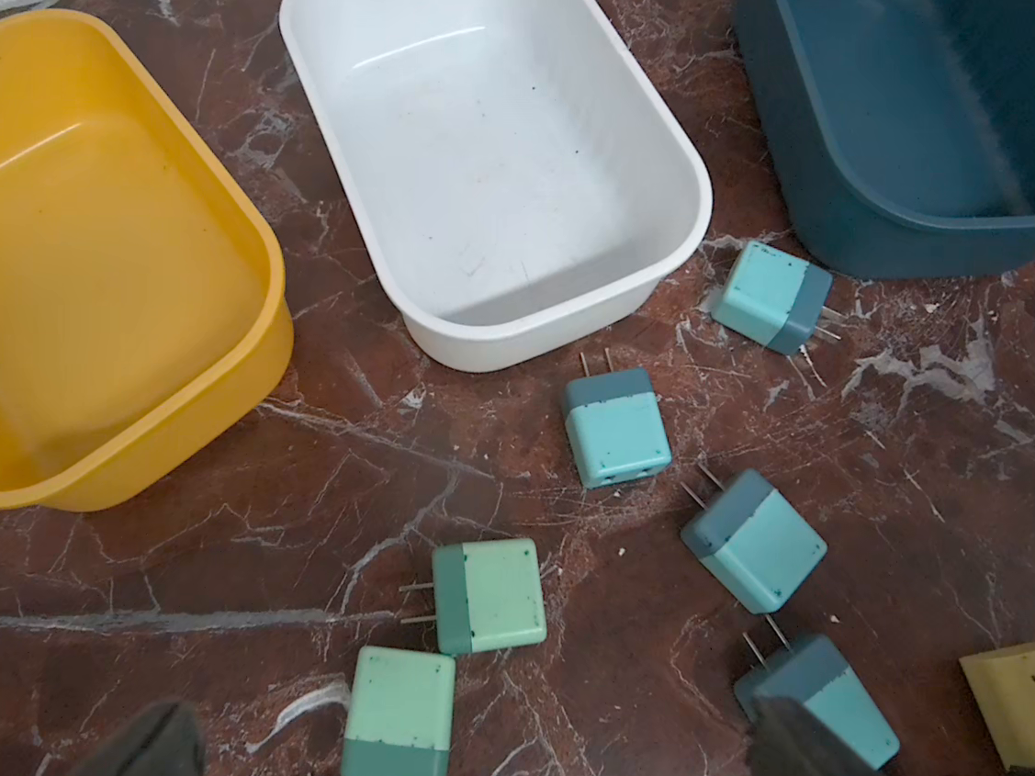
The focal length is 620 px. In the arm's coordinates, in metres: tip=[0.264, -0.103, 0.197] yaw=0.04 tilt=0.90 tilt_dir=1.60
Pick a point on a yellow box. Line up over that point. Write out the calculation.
Yellow box: pixel (40, 253)
Where the gripper would land: (467, 703)
Offset right in the picture ≈ -0.239 m
Offset up in the picture ≈ 0.215 m
Picture right, in the arm's axes = (cos(yaw), sin(yaw)) = (cos(0.04), sin(0.04)) = (0.999, 0.040)
Picture up, in the arm's axes = (-sin(yaw), cos(yaw)) = (-0.040, 0.999)
Move = offset right × picture right + offset up × picture up = -0.239 × (0.999, 0.040) + 0.215 × (-0.040, 0.999) = (-0.247, 0.205) m
Goal = tip + move = (0.264, -0.103) + (-0.247, 0.205) = (0.017, 0.102) m
Length of the move = √((-0.247)² + 0.205²) = 0.321 m
Lined up to begin with (within 0.02 m)? 0.321 ≥ 0.02, so no
